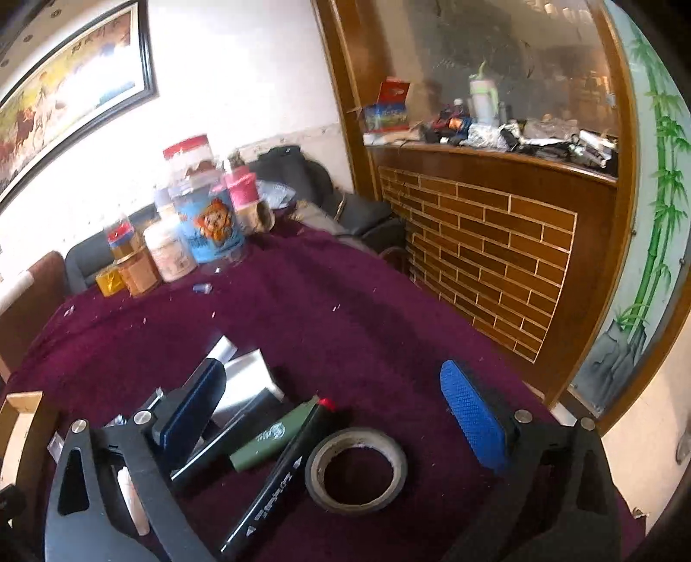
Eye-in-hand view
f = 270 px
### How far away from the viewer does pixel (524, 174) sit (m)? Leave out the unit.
0.500

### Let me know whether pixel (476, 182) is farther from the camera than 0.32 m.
yes

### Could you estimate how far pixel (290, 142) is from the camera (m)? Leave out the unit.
1.527

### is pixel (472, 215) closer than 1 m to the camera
yes

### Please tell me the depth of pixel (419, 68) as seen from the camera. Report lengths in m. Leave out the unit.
0.853

